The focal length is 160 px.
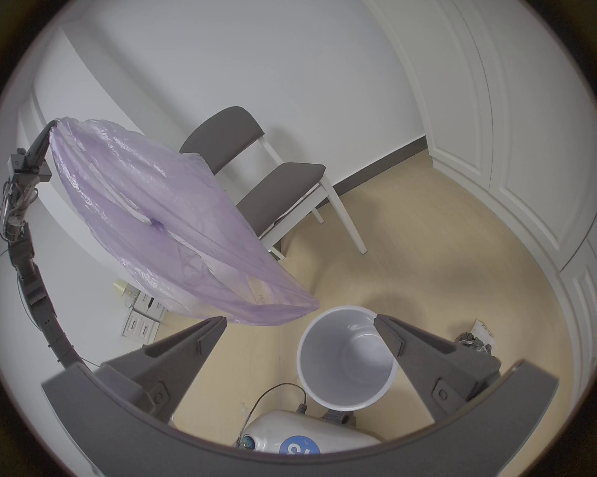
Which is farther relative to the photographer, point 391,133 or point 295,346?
point 391,133

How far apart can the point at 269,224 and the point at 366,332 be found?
18.14 inches

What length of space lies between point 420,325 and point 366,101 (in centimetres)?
102.4

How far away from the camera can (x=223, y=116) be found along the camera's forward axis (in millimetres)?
530

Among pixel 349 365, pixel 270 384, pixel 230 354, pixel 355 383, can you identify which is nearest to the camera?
pixel 355 383

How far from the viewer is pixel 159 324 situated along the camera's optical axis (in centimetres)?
169.9

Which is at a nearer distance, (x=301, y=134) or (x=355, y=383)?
(x=355, y=383)

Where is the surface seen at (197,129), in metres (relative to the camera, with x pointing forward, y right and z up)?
(0.519, -0.419, 0.458)

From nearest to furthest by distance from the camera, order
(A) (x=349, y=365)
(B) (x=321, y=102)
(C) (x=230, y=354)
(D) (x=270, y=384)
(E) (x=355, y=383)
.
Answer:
1. (E) (x=355, y=383)
2. (A) (x=349, y=365)
3. (D) (x=270, y=384)
4. (B) (x=321, y=102)
5. (C) (x=230, y=354)

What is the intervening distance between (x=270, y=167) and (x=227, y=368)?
1.157 metres

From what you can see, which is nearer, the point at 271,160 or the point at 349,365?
the point at 349,365

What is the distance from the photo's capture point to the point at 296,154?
84.2 centimetres

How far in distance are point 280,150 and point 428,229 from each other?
0.819m

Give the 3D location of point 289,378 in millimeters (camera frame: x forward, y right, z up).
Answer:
(511, -32, -545)

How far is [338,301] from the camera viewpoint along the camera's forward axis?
2.020 feet

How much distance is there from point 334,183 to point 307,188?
24.64 inches

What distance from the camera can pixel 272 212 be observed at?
16.55 inches

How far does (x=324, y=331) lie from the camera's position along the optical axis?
400 millimetres

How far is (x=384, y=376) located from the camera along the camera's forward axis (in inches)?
13.54

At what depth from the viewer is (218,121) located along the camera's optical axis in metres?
0.531

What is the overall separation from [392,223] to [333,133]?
1.861 ft

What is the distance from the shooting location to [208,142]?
55.1 centimetres

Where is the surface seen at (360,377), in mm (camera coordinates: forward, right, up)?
(389, 196, -432)
